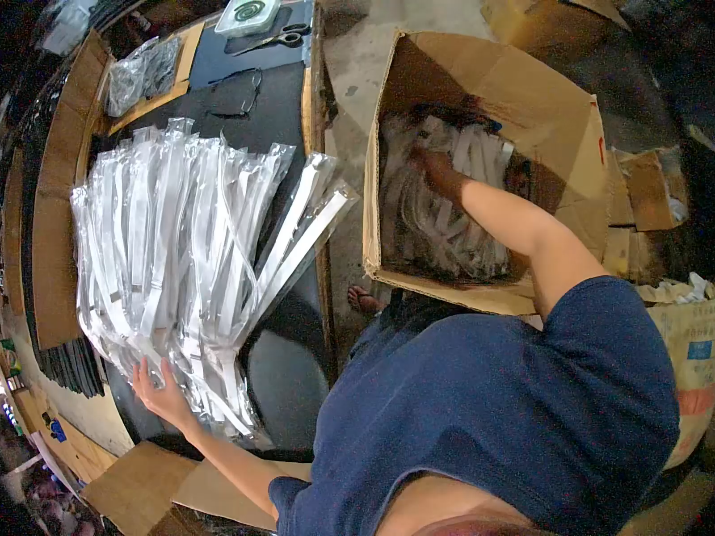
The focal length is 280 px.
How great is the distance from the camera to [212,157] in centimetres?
45.5

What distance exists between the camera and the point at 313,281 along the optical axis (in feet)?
1.722

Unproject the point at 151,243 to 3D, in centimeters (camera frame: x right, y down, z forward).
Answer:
(-40.0, -4.5, 42.0)

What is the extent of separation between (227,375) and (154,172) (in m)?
0.455

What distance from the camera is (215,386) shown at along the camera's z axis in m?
0.526

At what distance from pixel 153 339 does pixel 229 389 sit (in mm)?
204

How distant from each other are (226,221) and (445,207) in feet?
1.521

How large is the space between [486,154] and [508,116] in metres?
0.148

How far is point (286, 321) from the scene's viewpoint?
535 mm

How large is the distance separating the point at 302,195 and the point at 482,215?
1.053 feet

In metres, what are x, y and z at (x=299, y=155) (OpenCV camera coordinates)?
(-0.115, -0.221, 0.503)

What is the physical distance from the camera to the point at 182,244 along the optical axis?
47.0 cm

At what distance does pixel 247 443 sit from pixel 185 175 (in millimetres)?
647

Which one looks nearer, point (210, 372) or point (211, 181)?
point (211, 181)

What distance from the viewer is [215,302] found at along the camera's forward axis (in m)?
0.488

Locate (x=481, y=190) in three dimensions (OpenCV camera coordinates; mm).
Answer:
(178, -111, 352)

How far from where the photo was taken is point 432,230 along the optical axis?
23.30 inches

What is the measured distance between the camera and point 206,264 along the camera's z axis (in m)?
0.480

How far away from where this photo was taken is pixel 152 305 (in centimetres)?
42.2
